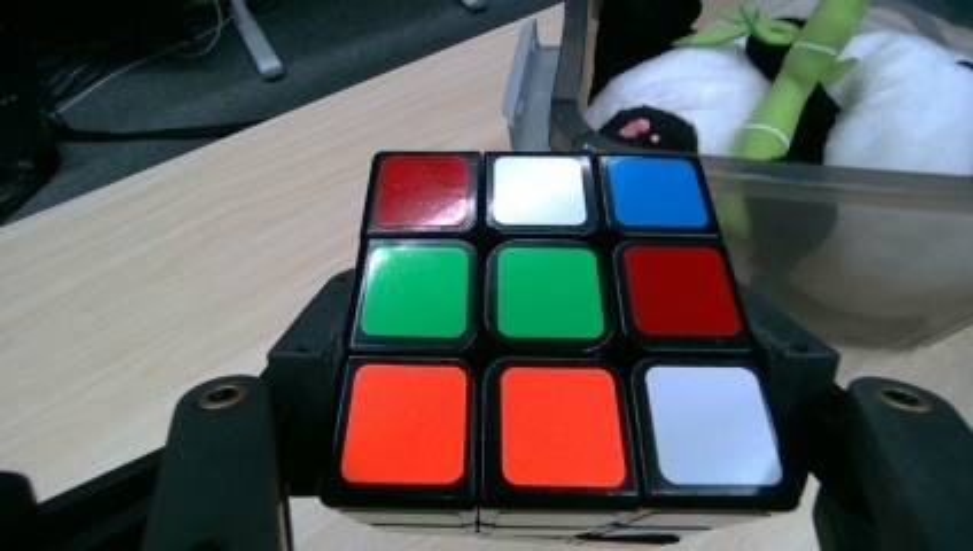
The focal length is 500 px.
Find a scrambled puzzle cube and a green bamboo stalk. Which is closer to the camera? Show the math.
Scrambled puzzle cube: at (551, 329), depth ~ 7.4 cm
Green bamboo stalk: at (792, 79), depth ~ 20.4 cm
Compare the depths: 7.4 < 20.4
Closer to the camera: scrambled puzzle cube
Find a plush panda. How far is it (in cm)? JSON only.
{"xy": [870, 104], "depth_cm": 20.6}
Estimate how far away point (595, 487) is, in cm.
6.2
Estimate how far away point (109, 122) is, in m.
1.47
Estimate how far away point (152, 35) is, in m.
1.64
